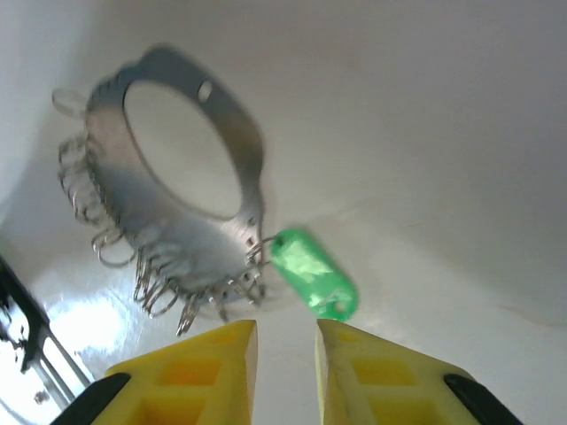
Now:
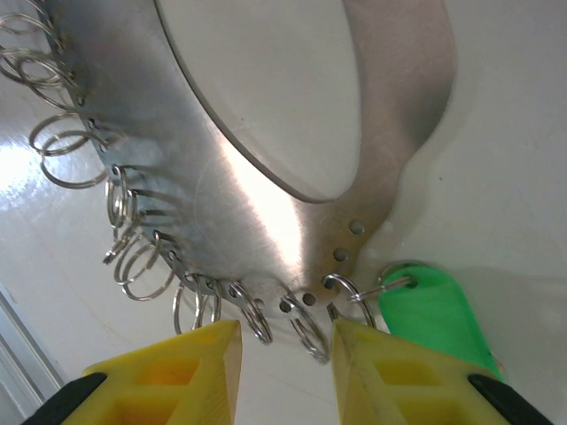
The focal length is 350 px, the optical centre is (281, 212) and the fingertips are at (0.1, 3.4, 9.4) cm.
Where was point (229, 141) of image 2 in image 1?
[189, 209]
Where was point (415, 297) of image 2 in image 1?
[289, 254]
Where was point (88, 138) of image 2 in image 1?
[122, 235]
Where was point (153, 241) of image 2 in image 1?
[165, 283]
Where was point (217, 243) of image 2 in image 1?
[197, 268]
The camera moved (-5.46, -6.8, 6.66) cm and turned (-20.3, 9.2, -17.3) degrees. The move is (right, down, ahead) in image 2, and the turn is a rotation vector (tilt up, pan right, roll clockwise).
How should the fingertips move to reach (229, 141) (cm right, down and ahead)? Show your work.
In image 1: (189, 209)
Lens distortion: small
With the camera's turn undone = (189, 209) rotated by (20.3, -9.2, 17.3) degrees = (141, 35)
Parallax in y = 35 − 141 = -106 px
Pixels from centre = 35 − 212 = -177 px
Depth = (focal length × move down − pixels from centre × move ahead) / parallax = (350 × (-6.8) − (-177) × 6.66) / (-106) = (-2380 − (-1178.82)) / (-106) = -1201.18 / (-106) = 11.3 cm
Right of the camera = (x − centre x) × depth / focal length = (229 − 281) × 11.3 / 350 = -1.7 cm
Down from the camera = (y − centre y) × depth / focal length = (141 − 212) × 11.3 / 350 = -2.3 cm
From the fingertips = (right, down, depth) − fingertips = (-1.7, -2.3, 11.3) − (0.1, 3.4, 9.4) = (-1.8, -5.7, 1.9) cm
If I closed now, would that point be between the fingertips? no
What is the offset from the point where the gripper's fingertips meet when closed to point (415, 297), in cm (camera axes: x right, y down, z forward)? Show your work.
In image 1: (289, 254)
Lens distortion: small
With the camera's turn undone = (289, 254) rotated by (20.3, -9.2, 17.3) degrees = (238, 121)
Parallax in x = 238 − 415 = -177 px
Pixels from centre = 238 − 281 = -43 px
Depth = (focal length × move right − pixels from centre × move ahead) / parallax = (350 × (-5.46) − (-43) × 6.66) / (-177) = (-1911 − (-286.38)) / (-177) = -1624.62 / (-177) = 9.2 cm
Right of the camera = (x − centre x) × depth / focal length = (415 − 281) × 9.2 / 350 = 3.5 cm
Down from the camera = (y − centre y) × depth / focal length = (297 − 212) × 9.2 / 350 = 2.2 cm
From the fingertips = (right, down, depth) − fingertips = (3.5, 2.2, 9.2) − (0.1, 3.4, 9.4) = (3.4, -1.2, -0.2) cm
If I closed now, would that point be between the fingertips? maybe
